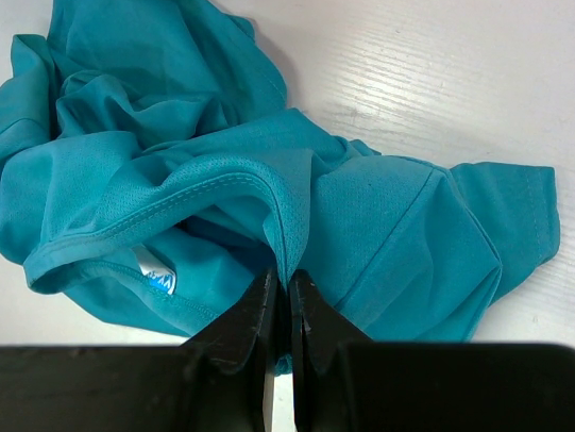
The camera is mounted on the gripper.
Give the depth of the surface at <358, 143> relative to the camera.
Roughly 242 millimeters.
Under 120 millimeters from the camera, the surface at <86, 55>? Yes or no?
no
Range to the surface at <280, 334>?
It's 120 millimeters away.
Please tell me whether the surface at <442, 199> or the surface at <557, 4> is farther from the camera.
The surface at <557, 4>, I'd say.
